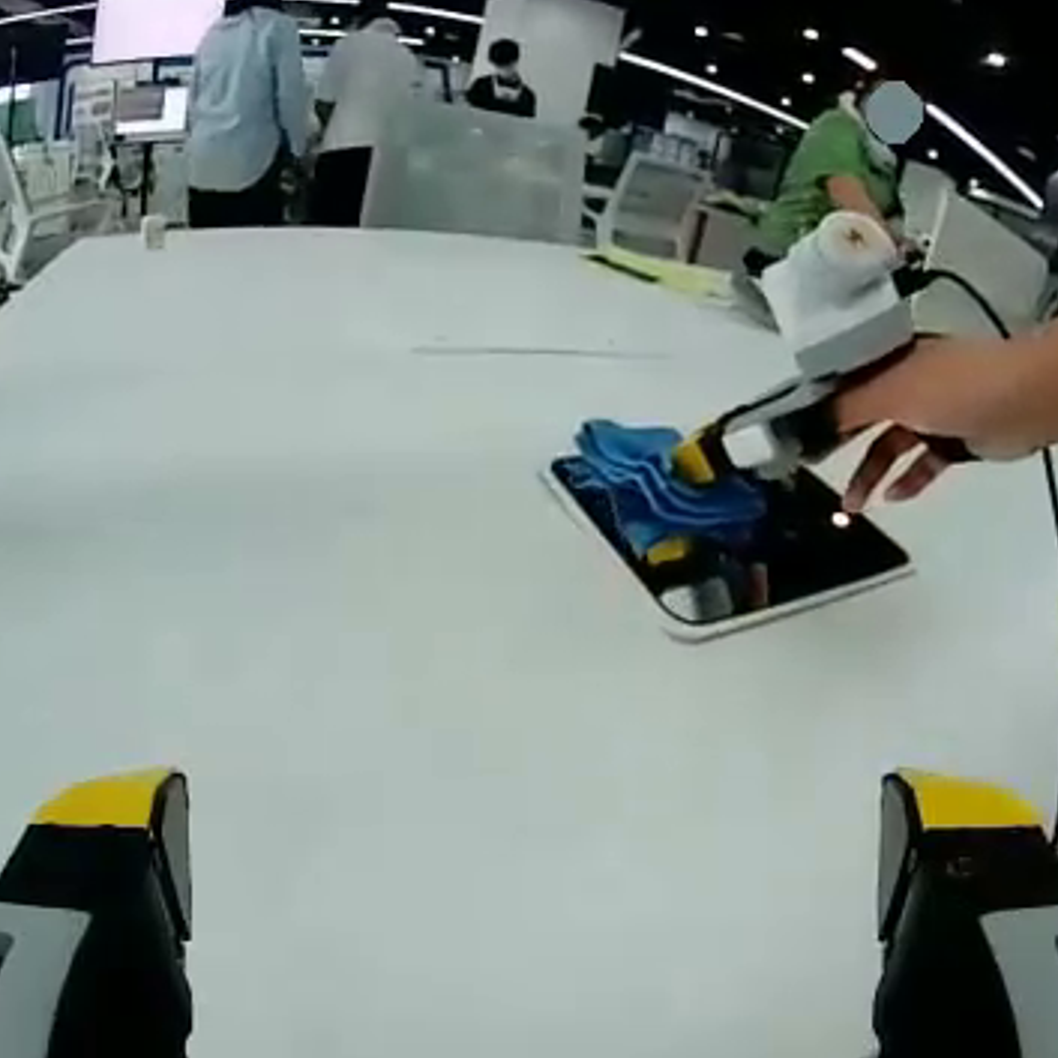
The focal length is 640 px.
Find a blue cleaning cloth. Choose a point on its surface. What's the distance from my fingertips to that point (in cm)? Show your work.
Where the fingertips would meet: pixel (503, 746), depth ≈ 12.4 cm
Blue cleaning cloth: pixel (621, 460), depth ≈ 41.1 cm
Forward = object depth - fingertip depth = 41.1 - 12.4 = 28.7 cm
Right of the fingertips ≈ 7.1 cm
Down from the fingertips ≈ -7.7 cm
Straight-line distance = sqrt(forward^2 + right^2 + down^2) = sqrt(28.7^2 + 7.1^2 + (-7.7)^2) = 30.6 cm
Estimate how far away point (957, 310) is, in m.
1.131
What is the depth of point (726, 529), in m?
0.387
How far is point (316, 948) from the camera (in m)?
0.155
